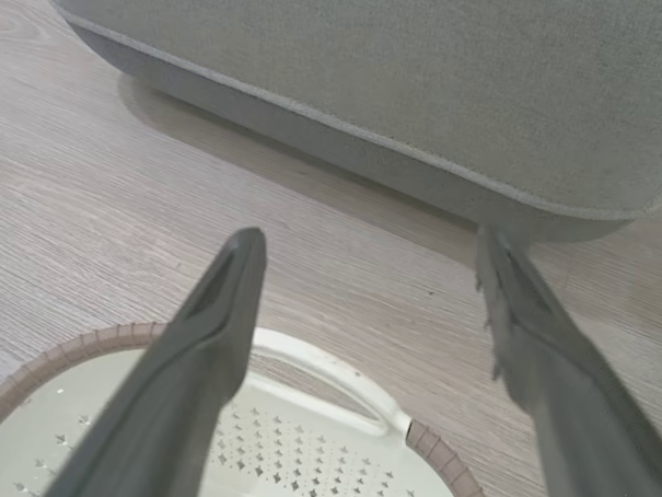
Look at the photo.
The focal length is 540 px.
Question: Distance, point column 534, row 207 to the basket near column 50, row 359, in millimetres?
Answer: 300

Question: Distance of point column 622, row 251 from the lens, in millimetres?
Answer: 493

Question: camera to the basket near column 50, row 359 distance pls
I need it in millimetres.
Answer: 262

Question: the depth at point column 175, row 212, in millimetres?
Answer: 501

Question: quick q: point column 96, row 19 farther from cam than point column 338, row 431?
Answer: Yes

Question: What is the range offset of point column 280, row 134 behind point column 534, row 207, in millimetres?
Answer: 95

